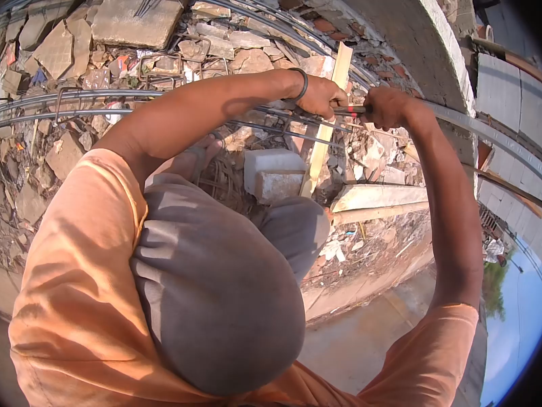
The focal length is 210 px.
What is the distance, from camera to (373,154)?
62.5cm

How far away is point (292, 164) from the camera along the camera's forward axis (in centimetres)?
53.0

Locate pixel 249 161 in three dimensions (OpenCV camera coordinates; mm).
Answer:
(-54, -105, 513)

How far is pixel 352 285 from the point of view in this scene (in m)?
1.505

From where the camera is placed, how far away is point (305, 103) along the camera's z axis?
285 mm

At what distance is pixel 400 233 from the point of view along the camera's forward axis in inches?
49.81

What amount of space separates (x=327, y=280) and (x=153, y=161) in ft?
4.017

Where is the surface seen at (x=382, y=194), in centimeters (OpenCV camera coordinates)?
(47.9, -3.7, 80.1)

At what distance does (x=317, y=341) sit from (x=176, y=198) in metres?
1.741

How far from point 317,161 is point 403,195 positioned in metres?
0.733

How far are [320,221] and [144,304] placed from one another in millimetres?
339

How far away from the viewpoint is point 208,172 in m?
0.531

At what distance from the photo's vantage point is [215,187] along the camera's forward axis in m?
0.541

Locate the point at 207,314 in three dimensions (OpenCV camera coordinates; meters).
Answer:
(-0.030, 0.054, 0.087)

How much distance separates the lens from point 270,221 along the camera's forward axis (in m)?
0.394

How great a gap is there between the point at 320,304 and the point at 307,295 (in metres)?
0.281

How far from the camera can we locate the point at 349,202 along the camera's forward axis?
0.732m

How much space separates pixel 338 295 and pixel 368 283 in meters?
0.428
